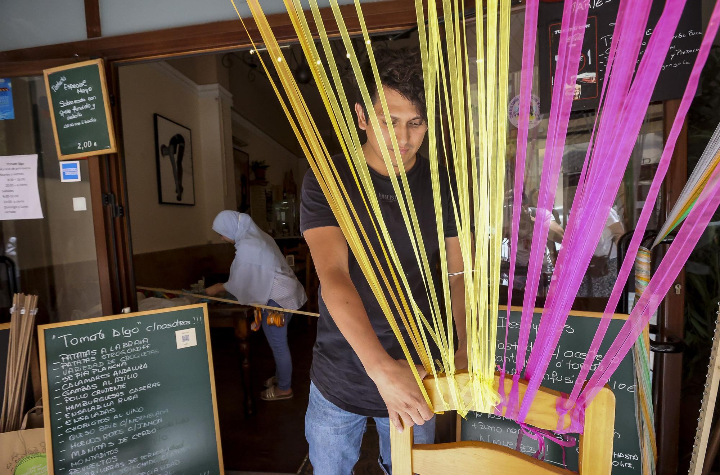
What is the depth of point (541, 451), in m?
0.581
